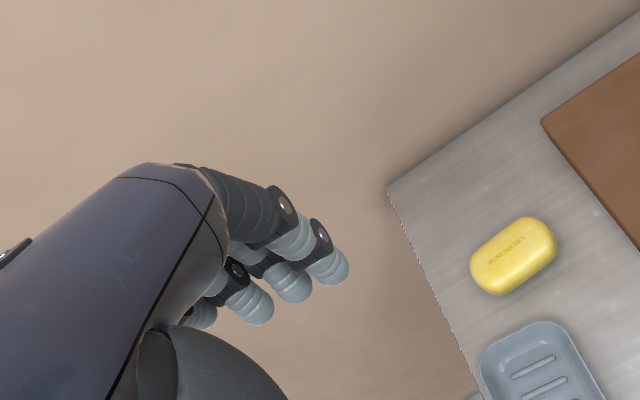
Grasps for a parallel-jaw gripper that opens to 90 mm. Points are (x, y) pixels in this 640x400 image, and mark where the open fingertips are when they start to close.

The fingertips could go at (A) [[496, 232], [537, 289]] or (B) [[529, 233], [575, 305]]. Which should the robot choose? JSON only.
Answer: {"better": "A", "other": "finger_hits_object"}

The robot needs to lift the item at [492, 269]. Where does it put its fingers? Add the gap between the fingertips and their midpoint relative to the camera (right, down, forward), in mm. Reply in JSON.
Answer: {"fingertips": [[494, 228], [537, 295]], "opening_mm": 87, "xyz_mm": [195, 61, 583]}

